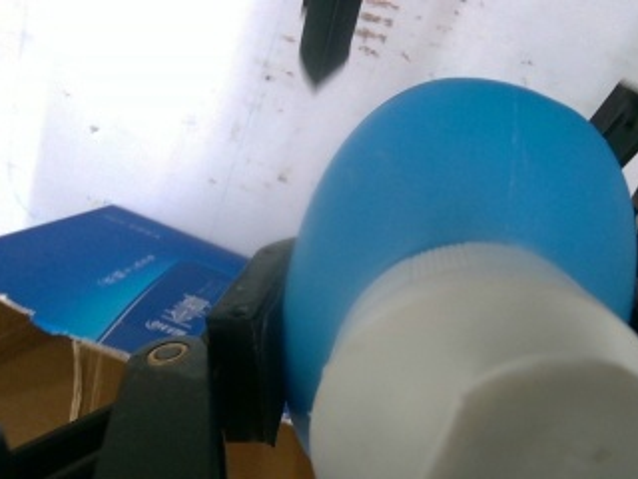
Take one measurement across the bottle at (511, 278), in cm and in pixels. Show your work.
Real size ≈ 7.3 cm
Opposite edges: (288, 278), (633, 278)
Size in the image = 633 - 288 = 345 px
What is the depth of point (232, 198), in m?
0.35
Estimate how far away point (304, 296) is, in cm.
9.1
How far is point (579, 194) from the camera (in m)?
0.09
